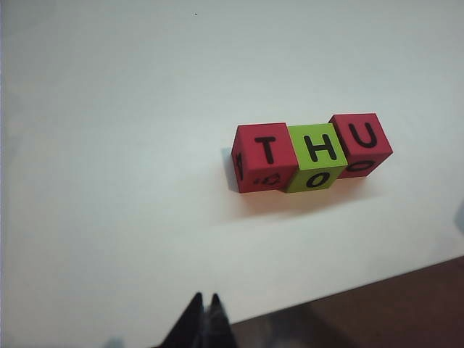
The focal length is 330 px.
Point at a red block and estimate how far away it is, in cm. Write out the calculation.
Position in the image: (263, 154)
Endpoints: (261, 124), (267, 189)
Apparent size = √((267 - 261)² + (189 - 124)²) = 65 px
Actual size ≈ 6.6 cm
Distance from the camera = focal length · actual size / apparent size = 330 · 6.6 / 65 = 33.5 cm
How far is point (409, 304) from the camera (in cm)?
30.7
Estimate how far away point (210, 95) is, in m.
0.40
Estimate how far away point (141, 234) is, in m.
0.30
